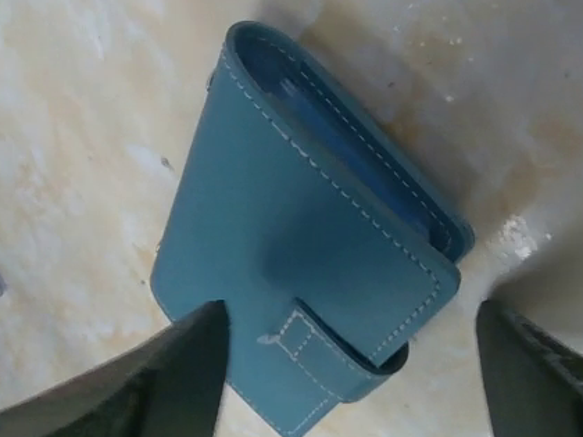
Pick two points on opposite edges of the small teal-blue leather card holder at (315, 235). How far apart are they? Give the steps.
Physical span ≈ 7.8 cm
Edges: (195, 135), (403, 364)
Span in pixels = sqrt((403 - 195)^2 + (364 - 135)^2) = 309 px
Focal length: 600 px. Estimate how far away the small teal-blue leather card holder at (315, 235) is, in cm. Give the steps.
Distance from the camera = focal length * physical span / span in pixels = 600 * 7.8 / 309 = 15.1 cm
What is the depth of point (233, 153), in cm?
14.4
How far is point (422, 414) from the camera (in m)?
0.19
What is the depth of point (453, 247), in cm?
13.6
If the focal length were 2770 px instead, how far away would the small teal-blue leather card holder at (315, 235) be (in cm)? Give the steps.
Distance from the camera = focal length * physical span / span in pixels = 2770 * 7.8 / 309 = 69.9 cm
